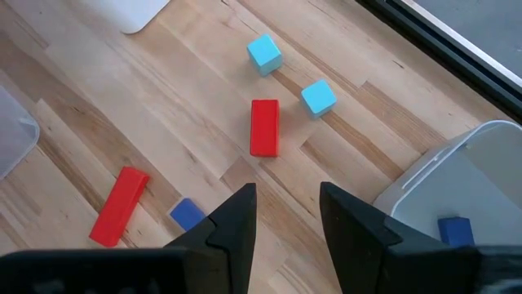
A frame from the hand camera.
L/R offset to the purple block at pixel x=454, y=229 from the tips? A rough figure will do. 19 centimeters to the right.
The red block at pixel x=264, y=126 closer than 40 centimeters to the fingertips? Yep.
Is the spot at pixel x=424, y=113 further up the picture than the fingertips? Yep.
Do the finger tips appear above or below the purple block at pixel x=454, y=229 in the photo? Above.
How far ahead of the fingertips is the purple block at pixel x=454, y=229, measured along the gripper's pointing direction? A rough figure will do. Approx. 13 centimeters.
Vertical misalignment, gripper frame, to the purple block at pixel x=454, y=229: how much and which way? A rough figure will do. 12 centimeters down.
